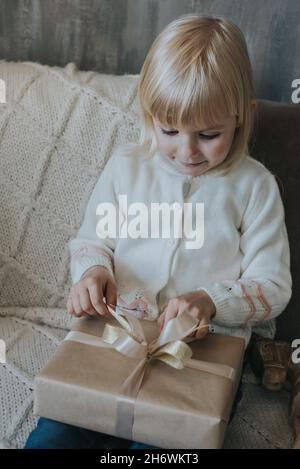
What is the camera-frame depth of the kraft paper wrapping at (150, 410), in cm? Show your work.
Edges: (40, 371), (234, 399)
True span parallel to the image plane ≈ 28.2 cm
Apparent span = √((234 - 40)² + (399 - 371)²) = 196 px
Focal length ≈ 600 px
Depth = focal length · true span / apparent span = 600 · 28.2 / 196 = 86.3 cm
